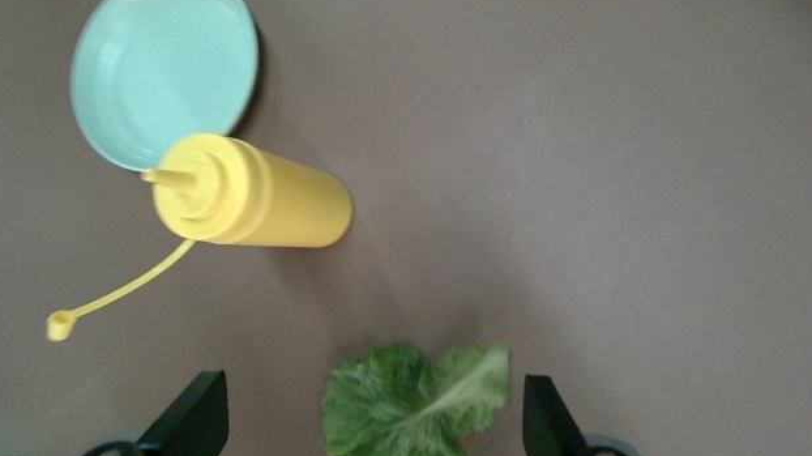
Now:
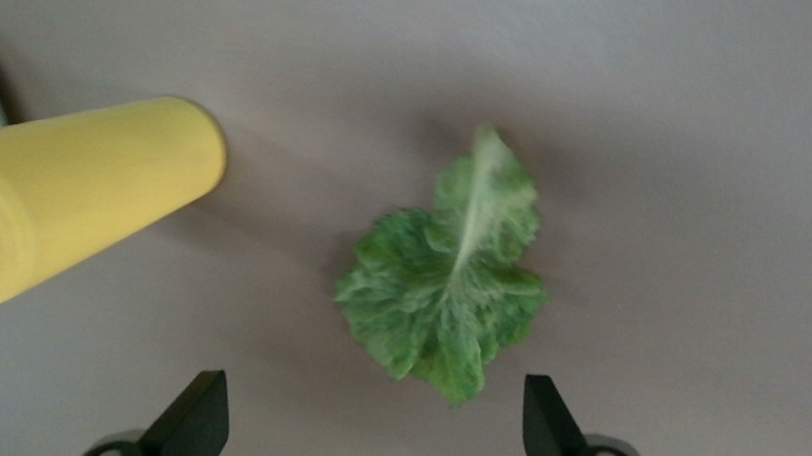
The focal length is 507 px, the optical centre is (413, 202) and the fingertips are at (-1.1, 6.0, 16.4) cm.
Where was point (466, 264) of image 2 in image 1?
[430, 414]
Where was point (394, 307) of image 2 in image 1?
[364, 406]
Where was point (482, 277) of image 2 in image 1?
[434, 430]
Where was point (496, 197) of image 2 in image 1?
[480, 388]
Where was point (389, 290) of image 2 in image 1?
[371, 393]
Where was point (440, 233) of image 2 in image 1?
[429, 382]
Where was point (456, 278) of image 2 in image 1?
[418, 418]
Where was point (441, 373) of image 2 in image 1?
out of view
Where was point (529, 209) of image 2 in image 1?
[492, 411]
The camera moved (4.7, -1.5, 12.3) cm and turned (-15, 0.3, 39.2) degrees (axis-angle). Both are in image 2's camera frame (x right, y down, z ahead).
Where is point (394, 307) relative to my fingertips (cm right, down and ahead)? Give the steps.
Same point in image 1: (364, 406)
Lens distortion: small
With the camera's turn undone = (364, 406) rotated by (15, -0.3, -39.2) degrees = (454, 260)
Disparity in x = 454 - 394 = 60 px
Pixels from centre = 454 - 413 = 41 px
Depth = (focal length × move right - pixels from centre × move ahead) / disparity = (507 × 4.7 - 41 × 12.3) / 60 = (2382.9 - 504.3) / 60 = 1878.6 / 60 = 31.3 cm
Right of the camera = (x - centre x) × depth / focal length = (394 - 413) × 31.3 / 507 = -1.2 cm
Down from the camera = (y - centre y) × depth / focal length = (307 - 202) × 31.3 / 507 = 6.5 cm
From the fingertips = (right, down, depth) - fingertips = (-1.2, 6.5, 31.3) - (-1.1, 6.0, 16.4) = (-0.1, 0.5, 14.9) cm
Between the fingers? no
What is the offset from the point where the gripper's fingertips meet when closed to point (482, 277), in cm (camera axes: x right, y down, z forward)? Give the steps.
Same point in image 1: (434, 430)
Lens distortion: small
With the camera's turn undone = (434, 430) rotated by (15, -0.3, -39.2) degrees = (518, 236)
Disparity in y = 236 - 277 = -41 px
Pixels from centre = 236 - 202 = 34 px
Depth = (focal length × move down - pixels from centre × move ahead) / disparity = (507 × (-1.5) - 34 × 12.3) / (-41) = (-760.5 - 418.2) / (-41) = -1178.7 / (-41) = 28.7 cm
Right of the camera = (x - centre x) × depth / focal length = (482 - 413) × 28.7 / 507 = 3.9 cm
Down from the camera = (y - centre y) × depth / focal length = (277 - 202) × 28.7 / 507 = 4.2 cm
From the fingertips = (right, down, depth) - fingertips = (3.9, 4.2, 28.7) - (-1.1, 6.0, 16.4) = (5.0, -1.8, 12.3) cm
Between the fingers? no
